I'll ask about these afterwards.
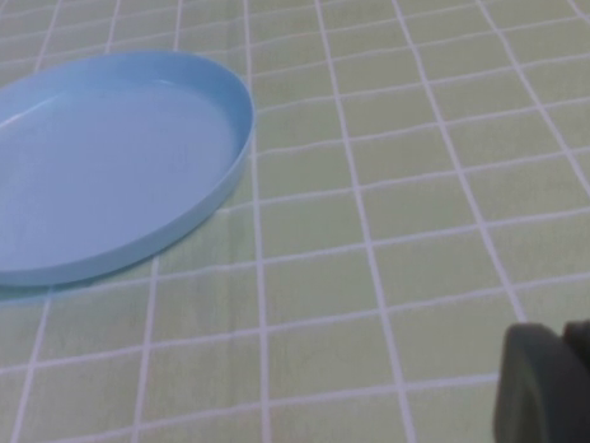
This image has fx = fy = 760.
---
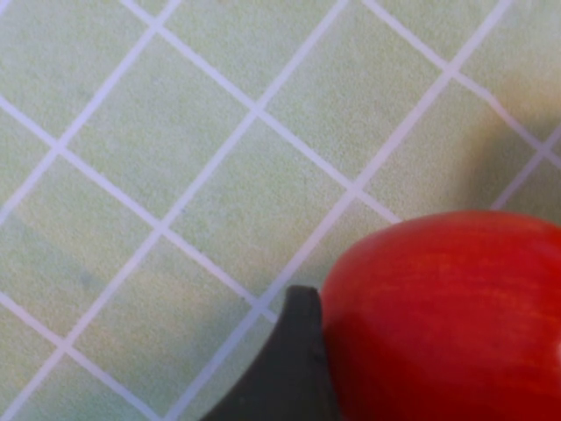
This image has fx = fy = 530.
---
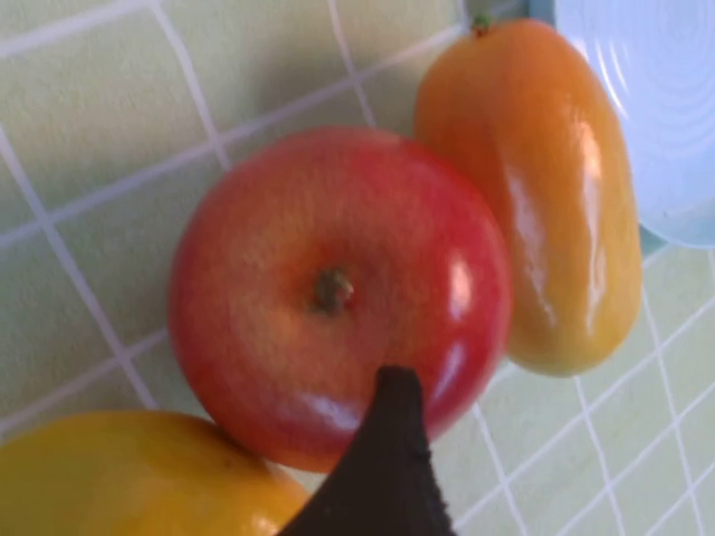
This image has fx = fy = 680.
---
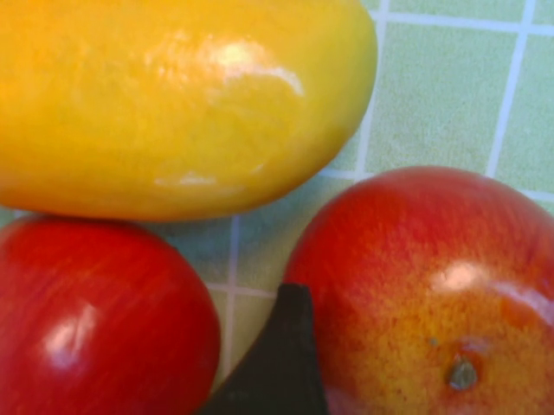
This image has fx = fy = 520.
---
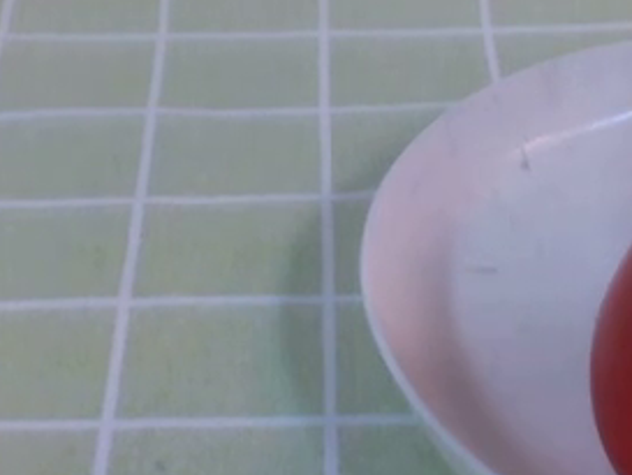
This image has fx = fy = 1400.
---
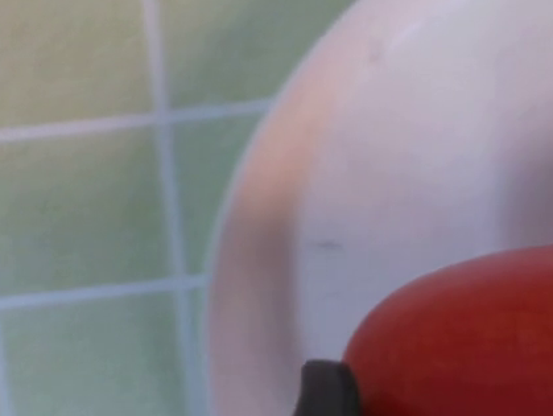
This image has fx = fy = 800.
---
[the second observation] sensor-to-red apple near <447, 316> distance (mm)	94
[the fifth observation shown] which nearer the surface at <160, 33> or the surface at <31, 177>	surface at <31, 177>
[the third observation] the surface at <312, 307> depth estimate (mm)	130
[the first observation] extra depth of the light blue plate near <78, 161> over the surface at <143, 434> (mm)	131
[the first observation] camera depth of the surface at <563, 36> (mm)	446
